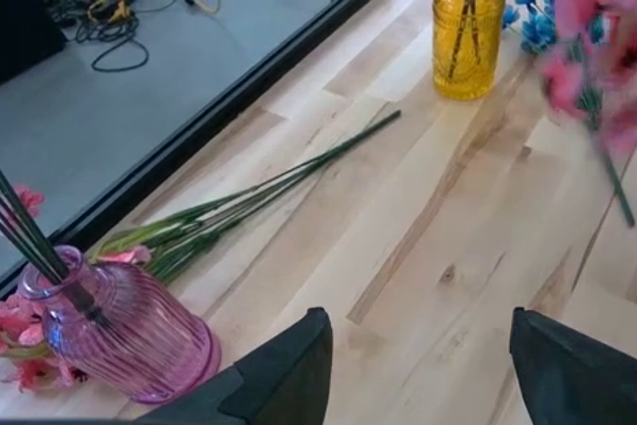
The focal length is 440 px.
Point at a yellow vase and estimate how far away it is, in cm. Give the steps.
Position in the image: (472, 40)
Endpoints: (434, 49), (498, 49)
Apparent span = 498 - 434 = 64 px
Physical span: about 6.0 cm
Depth = focal length * physical span / apparent span = 440 * 6.0 / 64 = 41.2 cm
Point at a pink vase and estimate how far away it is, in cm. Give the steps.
Position in the image: (141, 343)
Endpoints: (88, 374), (148, 274)
Apparent span = sqrt((148 - 88)^2 + (374 - 274)^2) = 117 px
Physical span: about 5.9 cm
Depth = focal length * physical span / apparent span = 440 * 5.9 / 117 = 22.2 cm
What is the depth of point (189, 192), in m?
0.40
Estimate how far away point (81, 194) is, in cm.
160.1
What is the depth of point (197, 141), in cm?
43.2
